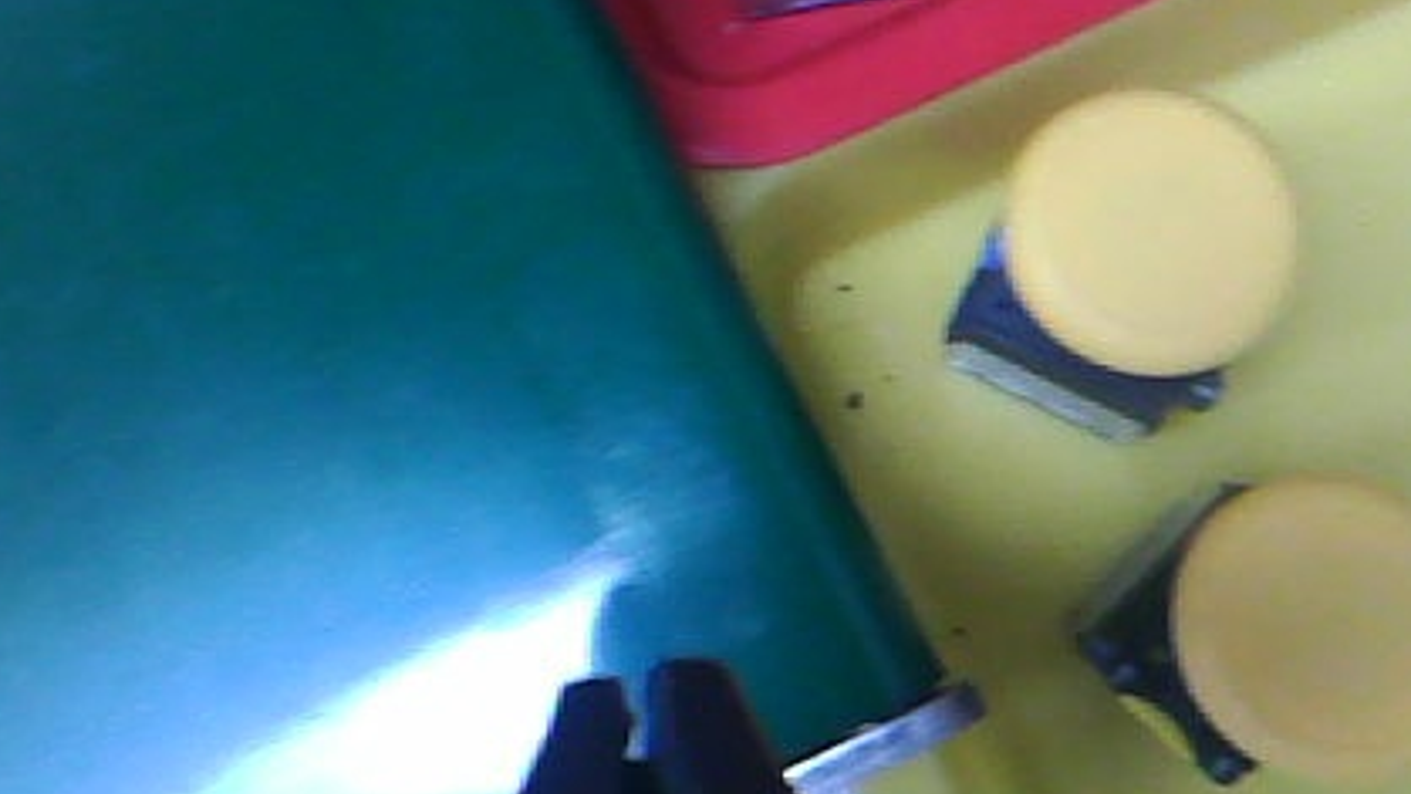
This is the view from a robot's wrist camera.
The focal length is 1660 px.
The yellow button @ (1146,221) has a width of 36 mm.
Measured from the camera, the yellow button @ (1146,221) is 218 mm away.
